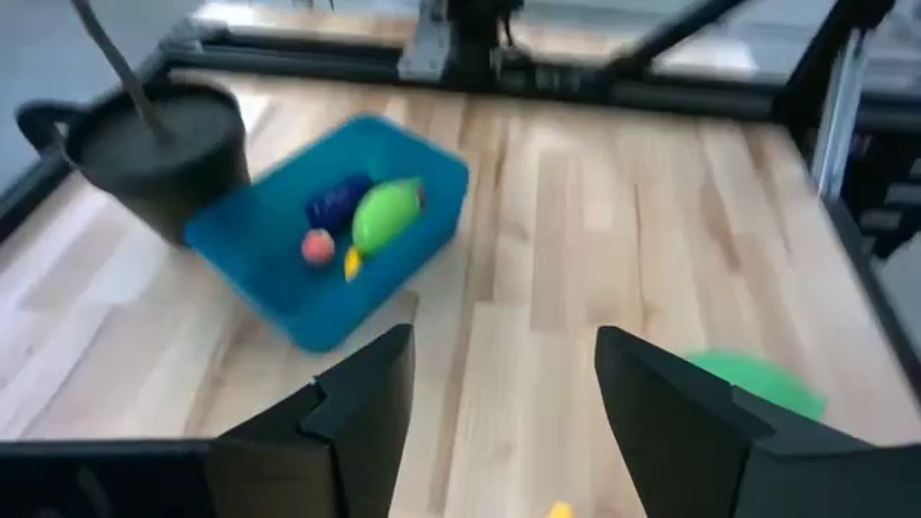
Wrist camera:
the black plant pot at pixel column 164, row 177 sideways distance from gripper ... Left by 0.242 m.
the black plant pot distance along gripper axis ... 0.259 m.
